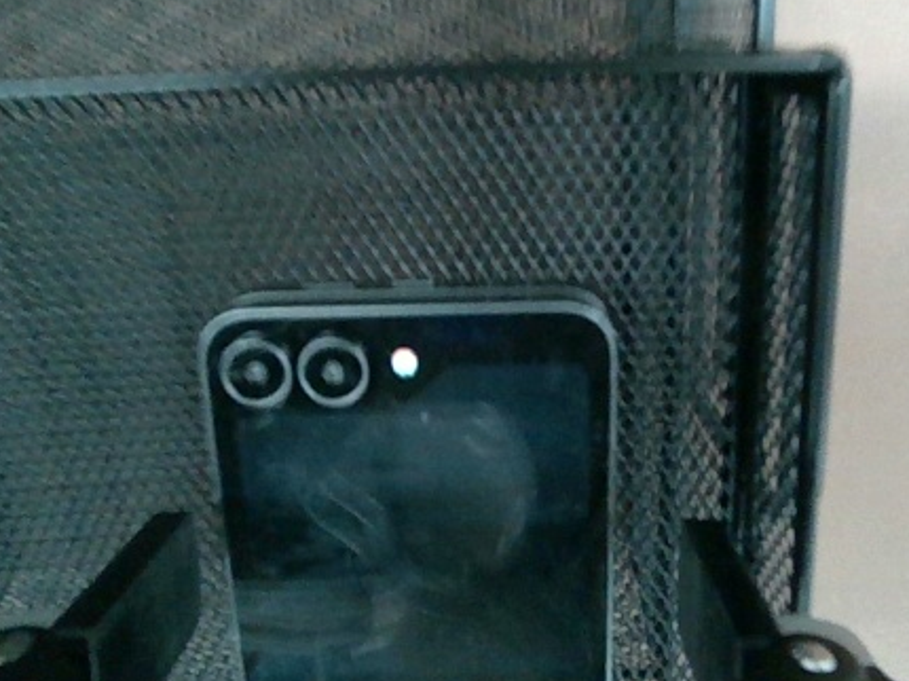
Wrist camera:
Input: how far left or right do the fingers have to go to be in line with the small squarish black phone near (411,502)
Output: That's 5mm left.
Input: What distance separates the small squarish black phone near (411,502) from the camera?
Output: 146mm or so.
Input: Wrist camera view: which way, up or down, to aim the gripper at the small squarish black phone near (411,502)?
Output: Nudge it up.
